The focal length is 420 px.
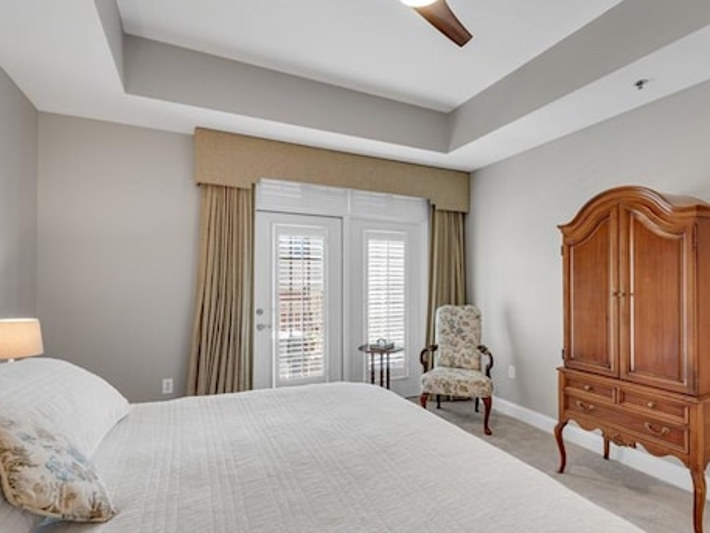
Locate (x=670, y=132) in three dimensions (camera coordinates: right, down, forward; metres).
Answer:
(2.16, -0.91, 2.78)

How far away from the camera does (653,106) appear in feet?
9.45

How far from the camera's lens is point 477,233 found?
4.65 m

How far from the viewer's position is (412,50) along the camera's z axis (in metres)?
3.02

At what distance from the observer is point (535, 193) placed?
3.87 meters

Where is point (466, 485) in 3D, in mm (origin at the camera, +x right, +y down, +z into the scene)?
(332, 645, 1214)

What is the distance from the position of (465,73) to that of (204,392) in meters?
3.34

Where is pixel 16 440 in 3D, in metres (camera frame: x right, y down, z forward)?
(-0.85, 0.44, 1.11)

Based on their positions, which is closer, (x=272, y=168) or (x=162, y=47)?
(x=162, y=47)

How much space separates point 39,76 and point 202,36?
3.40 ft

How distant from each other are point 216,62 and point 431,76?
1642 millimetres

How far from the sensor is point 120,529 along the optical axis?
105cm

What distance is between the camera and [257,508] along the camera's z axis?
1124 millimetres

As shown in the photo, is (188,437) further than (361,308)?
No

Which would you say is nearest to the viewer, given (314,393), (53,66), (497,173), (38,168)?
(314,393)

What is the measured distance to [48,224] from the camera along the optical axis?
130 inches

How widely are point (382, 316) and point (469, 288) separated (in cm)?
108

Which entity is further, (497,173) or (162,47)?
(497,173)

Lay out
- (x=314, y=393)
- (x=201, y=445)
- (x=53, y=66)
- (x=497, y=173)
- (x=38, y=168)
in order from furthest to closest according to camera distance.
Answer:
(x=497, y=173) → (x=38, y=168) → (x=53, y=66) → (x=314, y=393) → (x=201, y=445)

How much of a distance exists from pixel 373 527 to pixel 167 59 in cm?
321

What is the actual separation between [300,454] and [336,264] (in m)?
2.92

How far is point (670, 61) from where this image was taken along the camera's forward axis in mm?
2346

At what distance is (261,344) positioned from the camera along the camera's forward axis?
155 inches
